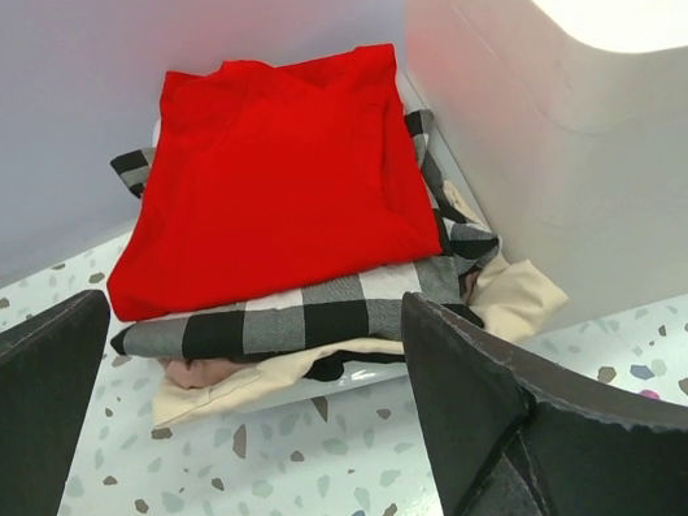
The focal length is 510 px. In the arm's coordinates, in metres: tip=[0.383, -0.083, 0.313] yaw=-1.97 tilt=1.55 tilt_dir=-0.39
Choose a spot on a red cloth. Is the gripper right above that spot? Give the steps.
Red cloth: pixel (286, 183)
Where the gripper would land: (365, 510)
Offset right in the image ≈ -0.028 m
Offset up in the image ≈ 0.224 m
Image right, in the arm's axes = (cos(yaw), sin(yaw)) = (cos(-1.97), sin(-1.97)) = (-0.389, -0.921)
Image up, in the arm's axes = (-sin(yaw), cos(yaw)) = (0.921, -0.389)
Move = offset right × image right + offset up × image up = -0.028 × (-0.389, -0.921) + 0.224 × (0.921, -0.389) = (0.217, -0.061) m
Target = tip + move = (0.383, -0.083) + (0.217, -0.061) = (0.600, -0.144) m
Distance to move = √(0.217² + (-0.061)²) = 0.225 m
Lined up (within 0.02 m)? 0.225 ≥ 0.02, so no
